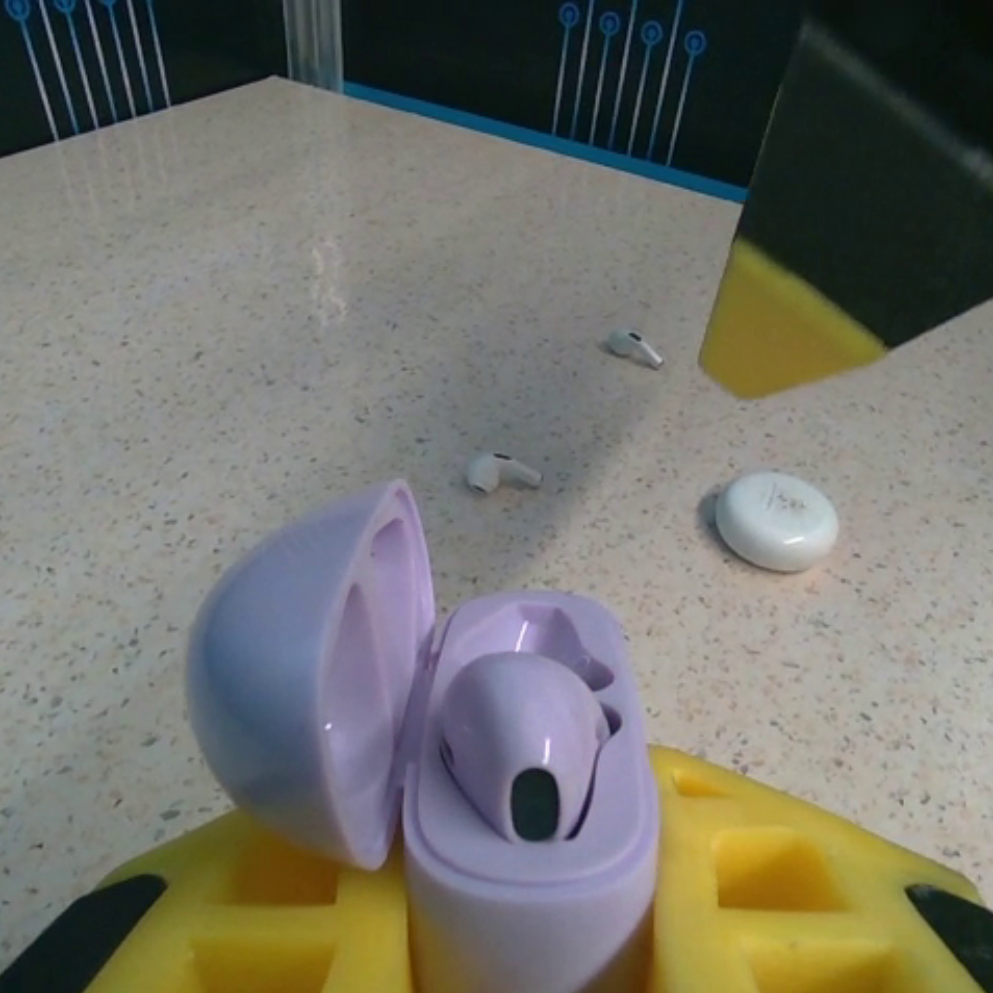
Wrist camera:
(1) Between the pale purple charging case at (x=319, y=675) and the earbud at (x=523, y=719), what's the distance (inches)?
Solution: ~0.6 inches
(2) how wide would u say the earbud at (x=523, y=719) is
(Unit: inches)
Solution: Best guess: 0.5 inches.
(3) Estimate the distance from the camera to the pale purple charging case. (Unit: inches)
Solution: About 2.2 inches from the camera.
